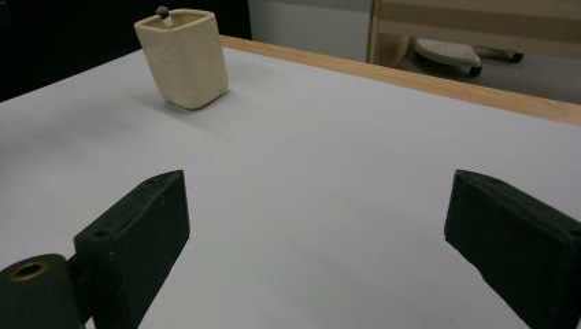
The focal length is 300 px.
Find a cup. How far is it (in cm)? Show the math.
Location: (182, 47)
Endpoints: (151, 70), (220, 47)
Size in the image = √((220 - 151)² + (70 - 47)²) = 73 px
Physical size ≈ 9.3 cm
Distance from the camera = focal length × physical size / size in the image = 300 × 9.3 / 73 = 38.2 cm
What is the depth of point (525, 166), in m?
0.281
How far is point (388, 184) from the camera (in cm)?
27.7
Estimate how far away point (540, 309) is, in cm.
6.6
